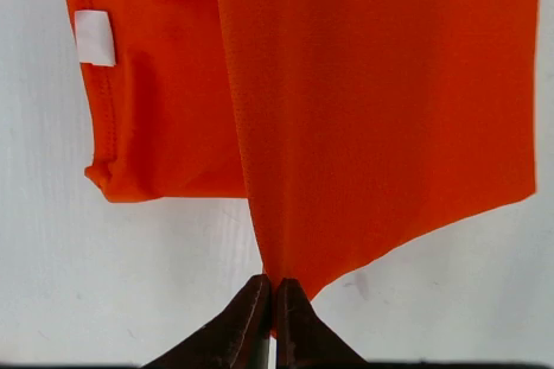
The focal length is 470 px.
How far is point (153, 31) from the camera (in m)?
0.22
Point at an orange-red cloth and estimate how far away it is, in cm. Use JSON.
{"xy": [375, 72], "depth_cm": 21.2}
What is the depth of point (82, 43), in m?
0.22
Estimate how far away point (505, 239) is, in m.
0.27
